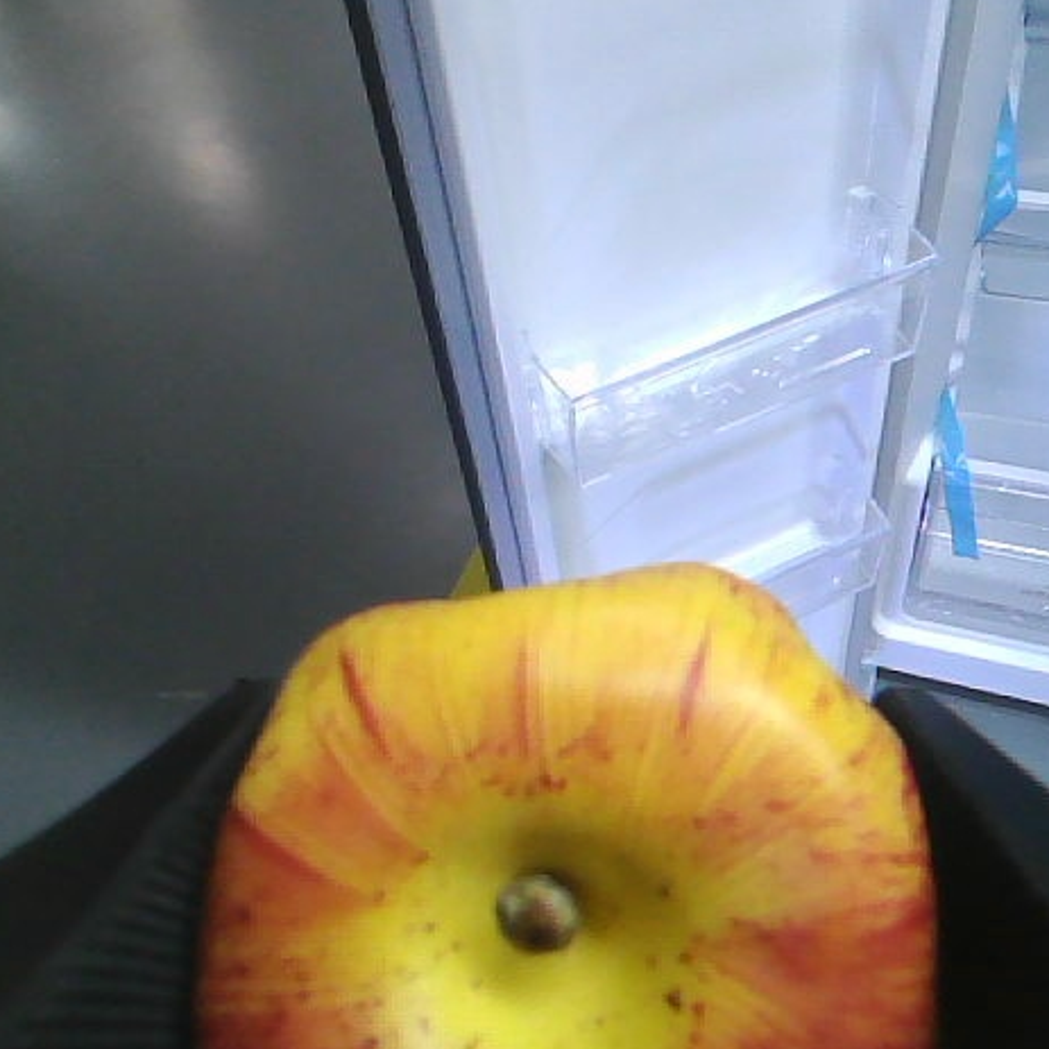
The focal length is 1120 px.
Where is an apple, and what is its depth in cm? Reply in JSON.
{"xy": [581, 821], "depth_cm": 9.0}
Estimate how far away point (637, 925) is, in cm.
9.0
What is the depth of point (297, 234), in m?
2.194
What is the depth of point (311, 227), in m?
2.202
